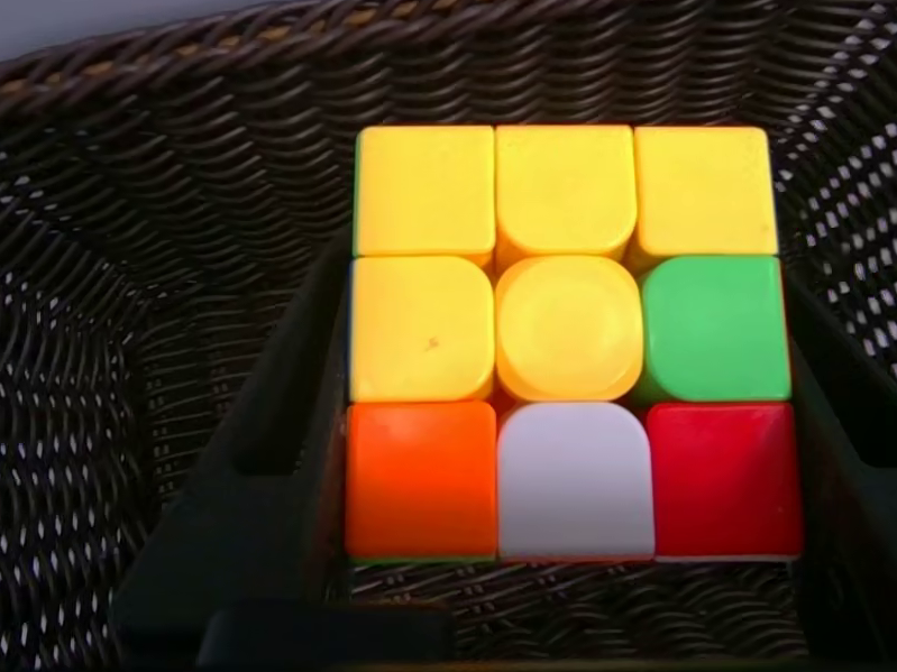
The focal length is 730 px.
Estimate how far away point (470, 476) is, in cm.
8.9
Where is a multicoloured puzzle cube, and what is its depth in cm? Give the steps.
Pixel: (573, 425)
Opposite edges: (350, 343), (787, 343)
Apparent size = 787 - 350 = 437 px
True size ≈ 5.7 cm
Distance from the camera = focal length · true size / apparent size = 730 · 5.7 / 437 = 9.5 cm
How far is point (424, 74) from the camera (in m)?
0.189
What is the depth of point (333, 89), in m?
0.186
